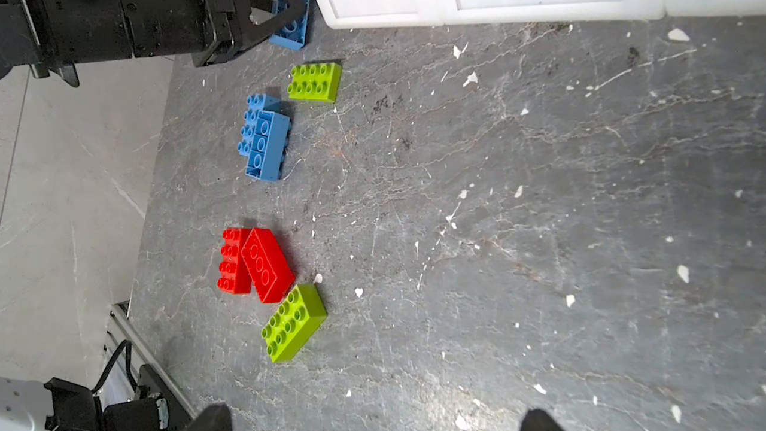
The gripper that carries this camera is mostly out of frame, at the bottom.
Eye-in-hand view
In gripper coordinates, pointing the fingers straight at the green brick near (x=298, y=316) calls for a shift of 6 cm left and 14 cm down.
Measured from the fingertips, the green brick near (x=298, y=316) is 25 cm away.
